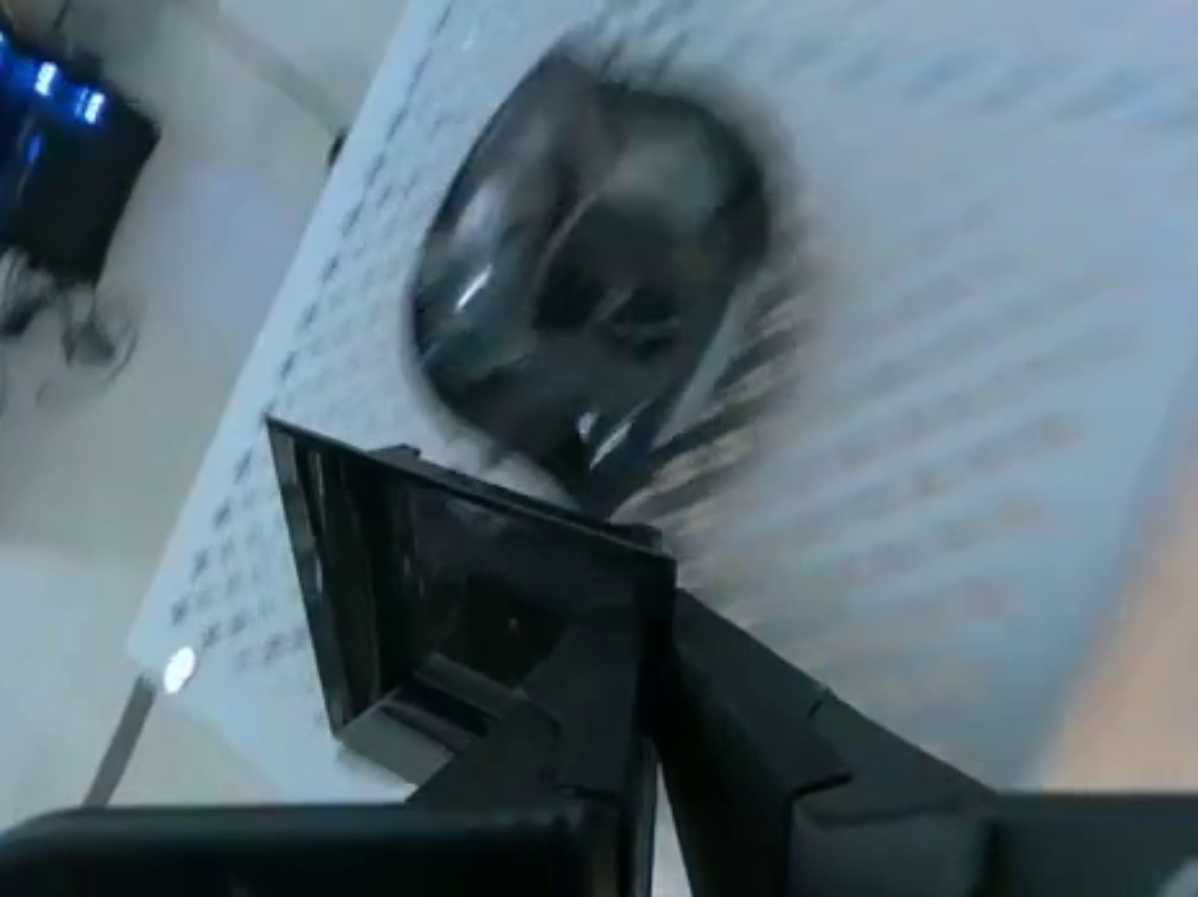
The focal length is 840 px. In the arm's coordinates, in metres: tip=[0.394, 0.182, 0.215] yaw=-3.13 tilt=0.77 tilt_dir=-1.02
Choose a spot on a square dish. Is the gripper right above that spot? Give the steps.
Square dish: pixel (475, 607)
Where the gripper would land: (751, 653)
Gap right in the image ≈ -0.023 m
Gap up in the image ≈ 0.002 m
Image right, in the arm's axes = (cos(yaw), sin(yaw)) = (cos(-3.13), sin(-3.13)) = (-1.000, -0.012)
Image up, in the arm's axes = (-sin(yaw), cos(yaw)) = (0.012, -1.000)
Move = gap right * image right + gap up * image up = -0.023 * (-1.000, -0.012) + 0.002 * (0.012, -1.000) = (0.023, -0.002) m
New position = tip + move = (0.394, 0.182) + (0.023, -0.002) = (0.417, 0.180) m
Length of the move = sqrt(0.023^2 + (-0.002)^2) = 0.023 m
Lined up (within 0.02 m)? 0.023 >= 0.02, so no
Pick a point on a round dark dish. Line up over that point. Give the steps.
Round dark dish: pixel (588, 246)
Where the gripper would land: (751, 653)
Gap right in the image ≈ -0.023 m
Gap up in the image ≈ 0.084 m
Image right, in the arm's axes = (cos(yaw), sin(yaw)) = (cos(-3.13), sin(-3.13)) = (-1.000, -0.012)
Image up, in the arm's axes = (-sin(yaw), cos(yaw)) = (0.012, -1.000)
Move = gap right * image right + gap up * image up = -0.023 * (-1.000, -0.012) + 0.084 * (0.012, -1.000) = (0.024, -0.084) m
New position = tip + move = (0.394, 0.182) + (0.024, -0.084) = (0.418, 0.098) m
Length of the move = sqrt(0.024^2 + (-0.084)^2) = 0.087 m
Lined up already (within 0.02 m)? 0.087 >= 0.02, so no
